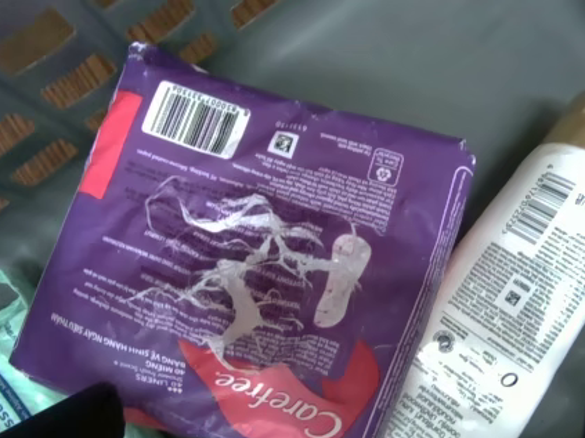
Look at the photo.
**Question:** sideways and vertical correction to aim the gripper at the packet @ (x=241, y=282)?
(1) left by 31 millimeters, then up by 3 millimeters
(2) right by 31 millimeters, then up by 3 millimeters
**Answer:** 1

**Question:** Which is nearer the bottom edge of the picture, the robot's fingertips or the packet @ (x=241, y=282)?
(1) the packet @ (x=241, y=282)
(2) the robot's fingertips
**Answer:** 2

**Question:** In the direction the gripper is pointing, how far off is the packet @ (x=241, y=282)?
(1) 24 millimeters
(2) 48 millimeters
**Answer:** 2

